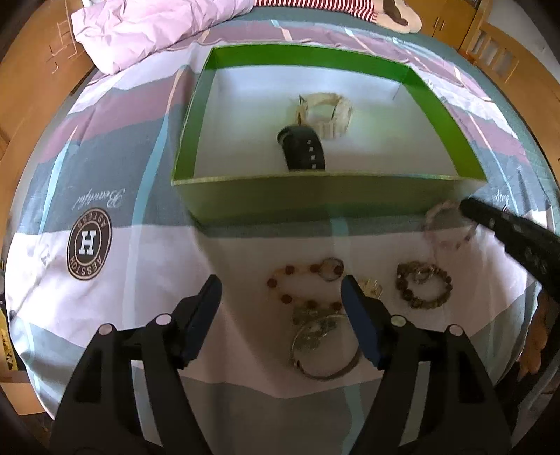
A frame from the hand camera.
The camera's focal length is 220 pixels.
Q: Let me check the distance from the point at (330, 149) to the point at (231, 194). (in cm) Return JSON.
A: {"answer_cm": 13.6}
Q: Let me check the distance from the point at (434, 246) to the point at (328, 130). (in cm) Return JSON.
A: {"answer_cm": 16.7}
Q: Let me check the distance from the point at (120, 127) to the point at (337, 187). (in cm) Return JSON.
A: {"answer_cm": 30.5}
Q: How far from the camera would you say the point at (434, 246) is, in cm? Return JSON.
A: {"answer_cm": 18.5}
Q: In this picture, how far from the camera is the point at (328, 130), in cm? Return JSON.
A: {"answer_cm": 20.5}
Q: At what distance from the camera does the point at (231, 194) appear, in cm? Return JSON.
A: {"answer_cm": 13.2}
